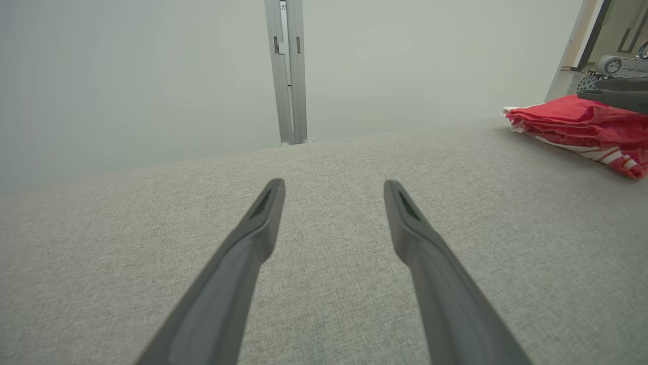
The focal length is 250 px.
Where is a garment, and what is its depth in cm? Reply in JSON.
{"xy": [583, 125], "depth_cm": 29.7}
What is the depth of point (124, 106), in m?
0.54
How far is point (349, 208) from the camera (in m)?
0.24
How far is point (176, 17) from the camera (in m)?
0.49
